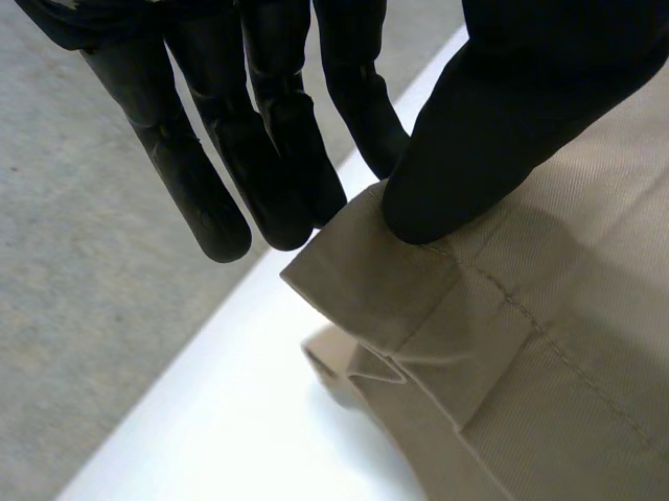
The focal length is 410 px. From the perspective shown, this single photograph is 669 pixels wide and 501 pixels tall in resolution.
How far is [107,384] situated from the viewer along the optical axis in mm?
570

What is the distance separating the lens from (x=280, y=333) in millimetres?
470

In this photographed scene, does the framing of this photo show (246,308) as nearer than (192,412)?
No

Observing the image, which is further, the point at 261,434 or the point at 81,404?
the point at 81,404

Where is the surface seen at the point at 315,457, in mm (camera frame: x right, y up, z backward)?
(-17, -166, -332)

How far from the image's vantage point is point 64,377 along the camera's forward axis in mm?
546

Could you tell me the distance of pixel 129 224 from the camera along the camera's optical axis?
0.574 meters

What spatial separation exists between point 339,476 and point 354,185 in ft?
1.331

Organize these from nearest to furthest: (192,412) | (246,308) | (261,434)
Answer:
(261,434) < (192,412) < (246,308)

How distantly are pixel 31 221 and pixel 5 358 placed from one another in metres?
0.176

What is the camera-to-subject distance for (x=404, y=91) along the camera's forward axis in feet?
2.556

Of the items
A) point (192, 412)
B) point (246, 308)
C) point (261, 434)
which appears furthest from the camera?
point (246, 308)

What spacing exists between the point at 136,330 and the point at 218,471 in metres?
0.290

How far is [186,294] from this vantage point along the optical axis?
0.615 metres

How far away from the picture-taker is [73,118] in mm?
536

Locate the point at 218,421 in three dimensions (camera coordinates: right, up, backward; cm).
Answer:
(-12.1, -17.3, -42.3)

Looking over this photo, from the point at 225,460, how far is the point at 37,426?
13.01 inches

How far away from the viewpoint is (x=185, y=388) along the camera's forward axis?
1.702 ft

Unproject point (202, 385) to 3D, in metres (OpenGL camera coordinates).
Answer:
(-0.162, -0.160, -0.496)

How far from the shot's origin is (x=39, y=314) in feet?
1.735

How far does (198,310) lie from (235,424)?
0.260m

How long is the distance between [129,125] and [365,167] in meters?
0.341
